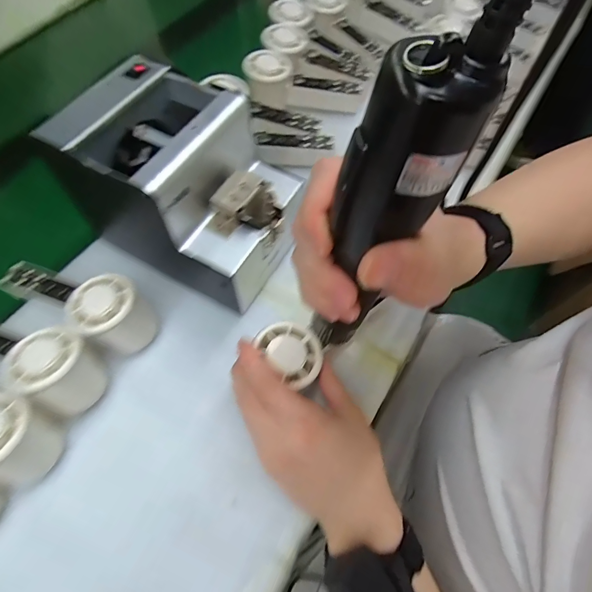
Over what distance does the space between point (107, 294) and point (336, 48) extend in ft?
1.485

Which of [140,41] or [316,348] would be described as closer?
[316,348]

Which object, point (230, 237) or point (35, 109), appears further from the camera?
point (35, 109)

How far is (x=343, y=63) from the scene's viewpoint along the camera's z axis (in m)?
0.503

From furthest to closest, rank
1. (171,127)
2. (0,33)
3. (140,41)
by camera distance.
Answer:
(140,41) → (0,33) → (171,127)

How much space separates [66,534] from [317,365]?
0.741ft

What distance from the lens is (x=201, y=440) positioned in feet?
1.052

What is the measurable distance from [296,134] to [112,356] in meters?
0.314

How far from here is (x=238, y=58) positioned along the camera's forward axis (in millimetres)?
1037

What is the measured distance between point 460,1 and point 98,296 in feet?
1.982

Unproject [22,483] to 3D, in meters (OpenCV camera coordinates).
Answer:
(-0.215, 0.148, 0.296)

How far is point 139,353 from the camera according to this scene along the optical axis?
352 millimetres

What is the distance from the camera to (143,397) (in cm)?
33.6

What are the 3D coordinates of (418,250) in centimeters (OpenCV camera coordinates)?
(5.0, -1.9, 15.3)

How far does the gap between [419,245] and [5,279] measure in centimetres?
38.9

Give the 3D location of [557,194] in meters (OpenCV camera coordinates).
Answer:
(0.206, -0.080, 0.297)

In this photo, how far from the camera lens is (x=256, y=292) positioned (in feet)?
1.200

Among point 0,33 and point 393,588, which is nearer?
point 393,588

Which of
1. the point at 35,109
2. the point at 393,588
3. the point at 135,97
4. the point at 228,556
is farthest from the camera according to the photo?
the point at 35,109

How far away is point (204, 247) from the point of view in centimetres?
31.6

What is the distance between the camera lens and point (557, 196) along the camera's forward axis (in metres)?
0.297

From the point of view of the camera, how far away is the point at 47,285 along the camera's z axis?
1.160 feet

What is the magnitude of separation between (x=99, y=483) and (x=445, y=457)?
0.987ft
